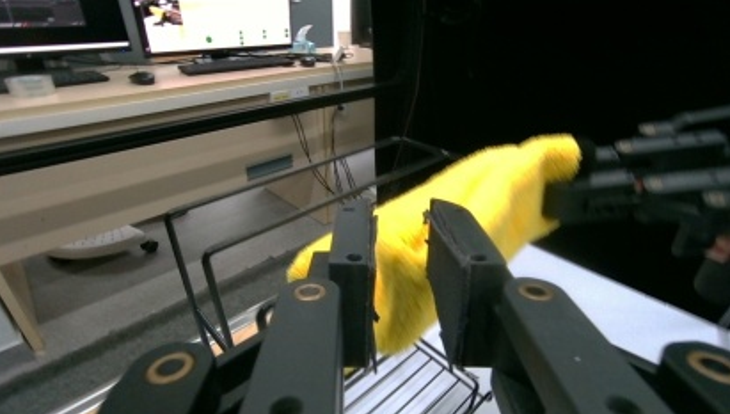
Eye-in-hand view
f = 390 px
The image puts the spot at column 176, row 127 at a depth of 92.9 cm.
The image puts the towel @ column 480, row 201 at a depth of 16.6 cm.
The image puts the spot at column 508, row 388 at a depth of 7.0 cm.
The image puts the wooden desk @ column 118, row 103 at a depth of 109.3 cm.
The image puts the spot at column 66, row 322 at a depth of 131.5 cm.
The image puts the spot at column 23, row 109 at a depth of 97.8 cm.
Of the two, the spot at column 34, row 356 and the spot at column 38, row 166, the farther is the spot at column 34, row 356.
